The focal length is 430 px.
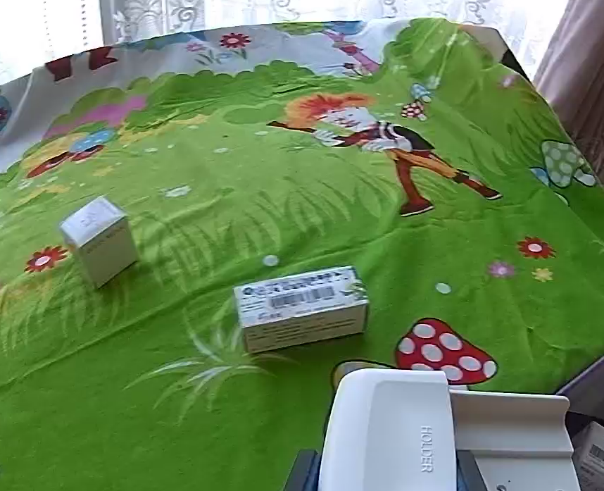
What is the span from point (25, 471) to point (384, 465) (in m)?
0.216

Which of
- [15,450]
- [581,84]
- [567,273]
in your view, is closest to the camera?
[15,450]

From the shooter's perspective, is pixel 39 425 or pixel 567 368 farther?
pixel 567 368

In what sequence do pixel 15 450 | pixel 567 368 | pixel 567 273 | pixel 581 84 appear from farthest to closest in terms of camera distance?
pixel 581 84 > pixel 567 273 > pixel 567 368 > pixel 15 450

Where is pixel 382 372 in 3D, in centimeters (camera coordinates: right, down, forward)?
(2.4, 3.7, 12.3)

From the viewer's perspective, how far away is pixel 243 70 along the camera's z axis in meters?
0.576

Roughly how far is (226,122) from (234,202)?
161 mm

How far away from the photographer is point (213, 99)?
526 millimetres

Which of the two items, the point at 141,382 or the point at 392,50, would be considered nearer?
the point at 141,382

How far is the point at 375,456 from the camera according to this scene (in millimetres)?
99

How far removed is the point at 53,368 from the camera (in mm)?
240

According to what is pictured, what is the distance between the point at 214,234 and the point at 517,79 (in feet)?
1.149

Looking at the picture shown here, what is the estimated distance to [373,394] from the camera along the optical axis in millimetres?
116

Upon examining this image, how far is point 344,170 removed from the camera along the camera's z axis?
0.396 metres

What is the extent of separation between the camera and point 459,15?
784mm

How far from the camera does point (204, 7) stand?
61.1cm

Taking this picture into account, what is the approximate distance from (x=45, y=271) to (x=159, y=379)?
15.2 centimetres

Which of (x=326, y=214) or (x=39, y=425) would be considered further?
(x=326, y=214)

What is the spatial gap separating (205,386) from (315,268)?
112 mm

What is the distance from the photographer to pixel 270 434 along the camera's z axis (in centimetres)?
21.1

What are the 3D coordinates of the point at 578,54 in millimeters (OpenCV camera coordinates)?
(573, -471, 767)

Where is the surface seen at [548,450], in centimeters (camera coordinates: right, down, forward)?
(8.0, 6.5, 11.3)

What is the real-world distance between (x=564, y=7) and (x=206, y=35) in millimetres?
785
